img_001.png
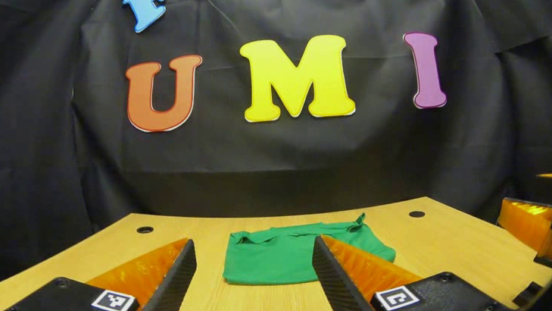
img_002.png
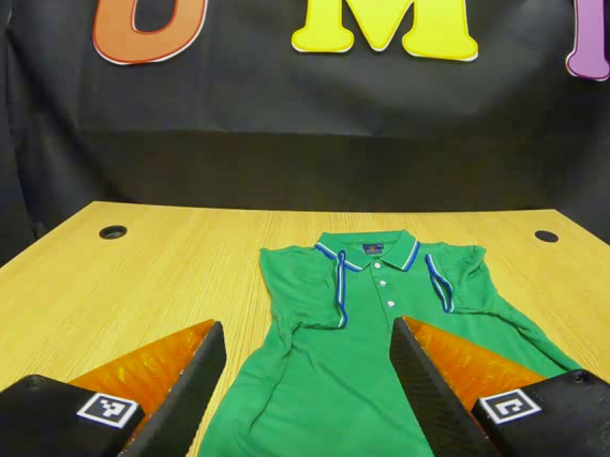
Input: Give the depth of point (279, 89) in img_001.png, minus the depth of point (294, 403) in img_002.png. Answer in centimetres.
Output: 44.5 cm.
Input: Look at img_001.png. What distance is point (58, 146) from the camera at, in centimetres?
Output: 61.9 cm.
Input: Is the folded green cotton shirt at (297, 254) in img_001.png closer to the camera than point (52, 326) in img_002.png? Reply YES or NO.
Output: NO.
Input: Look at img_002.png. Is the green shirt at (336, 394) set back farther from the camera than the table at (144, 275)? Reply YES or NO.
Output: NO.
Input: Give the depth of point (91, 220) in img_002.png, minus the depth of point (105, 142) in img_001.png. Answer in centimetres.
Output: -13.0 cm.
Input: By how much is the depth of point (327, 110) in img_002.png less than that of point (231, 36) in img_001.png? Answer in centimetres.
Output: 15.7 cm.
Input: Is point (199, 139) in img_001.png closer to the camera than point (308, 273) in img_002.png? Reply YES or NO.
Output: NO.
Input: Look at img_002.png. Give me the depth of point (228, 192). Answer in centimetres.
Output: 66.0 cm.
